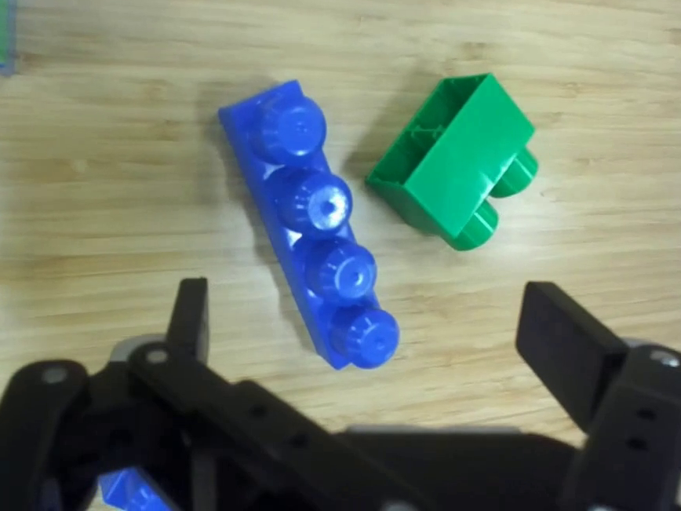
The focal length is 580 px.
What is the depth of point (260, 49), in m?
0.239
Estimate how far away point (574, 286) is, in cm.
33.4
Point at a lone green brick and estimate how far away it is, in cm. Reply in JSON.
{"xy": [461, 158], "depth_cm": 25.3}
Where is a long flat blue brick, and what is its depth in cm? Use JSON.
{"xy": [318, 236], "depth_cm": 22.8}
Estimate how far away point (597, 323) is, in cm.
13.0
